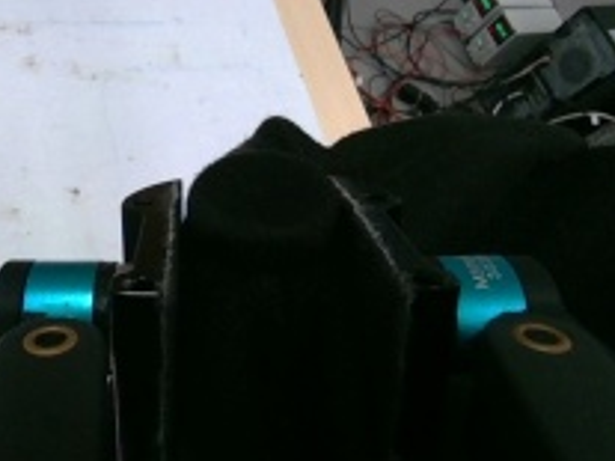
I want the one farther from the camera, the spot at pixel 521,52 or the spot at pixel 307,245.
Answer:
The spot at pixel 521,52 lies farther out.
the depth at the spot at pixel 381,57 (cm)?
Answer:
Roughly 174.5 centimeters from the viewpoint.
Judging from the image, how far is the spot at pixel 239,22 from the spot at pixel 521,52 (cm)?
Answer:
Around 137.1 centimeters.
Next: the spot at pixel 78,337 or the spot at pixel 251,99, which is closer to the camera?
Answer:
the spot at pixel 78,337
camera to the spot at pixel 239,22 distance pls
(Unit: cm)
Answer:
64.0 centimeters, roughly.
